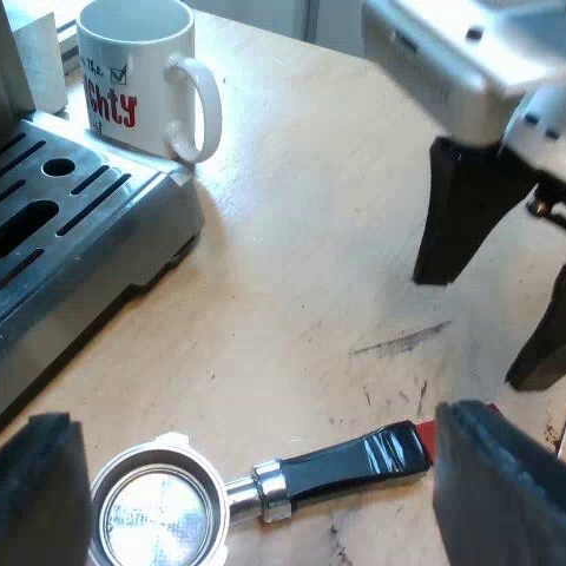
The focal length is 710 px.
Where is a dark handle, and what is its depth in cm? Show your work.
Location: (390, 453)
Opposite edges: (287, 483), (421, 444)
Size in pixels = √((421 - 287)² + (483 - 444)²) = 140 px
True size ≈ 6.6 cm
Distance = focal length · true size / size in pixels = 710 · 6.6 / 140 = 33.5 cm
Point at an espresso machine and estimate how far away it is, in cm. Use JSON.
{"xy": [7, 226], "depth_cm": 39.0}
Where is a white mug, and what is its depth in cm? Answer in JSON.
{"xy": [136, 44], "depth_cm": 46.5}
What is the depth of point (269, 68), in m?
0.645
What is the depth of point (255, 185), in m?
0.521
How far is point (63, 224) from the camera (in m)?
0.390
